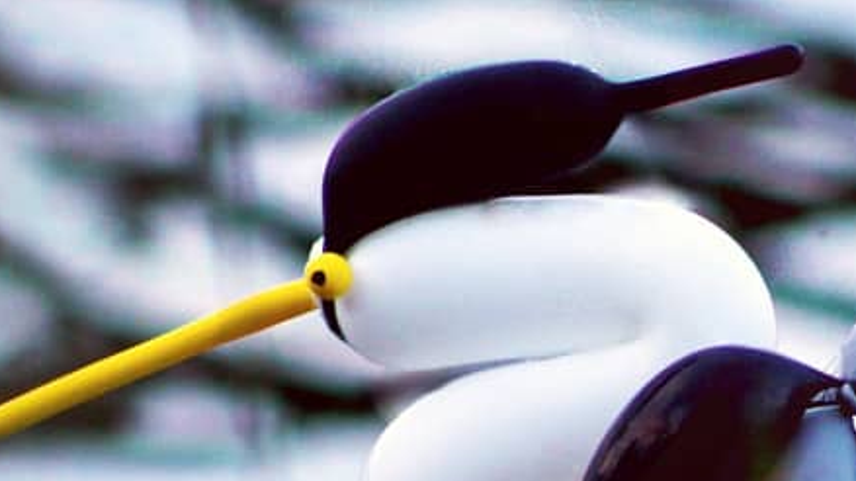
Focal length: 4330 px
**Question:** Hey, how wide's the black balloon crest? (Unit: centimeters) A rough figure will do.
**Answer:** 4 cm

**Question:** What is the real-world size of the black balloon crest at its longest? (Unit: centimeters) A rough figure will do.
**Answer:** 17 cm

**Question:** distance camera the white latex balloon at (528,411)
(Unit: centimeters) A rough figure will do.
**Answer:** 147 cm

**Question:** Tell me how far into the scene the black balloon crest sits, measured from the camera. (Unit: centimeters) A rough figure will do.
**Answer:** 149 cm

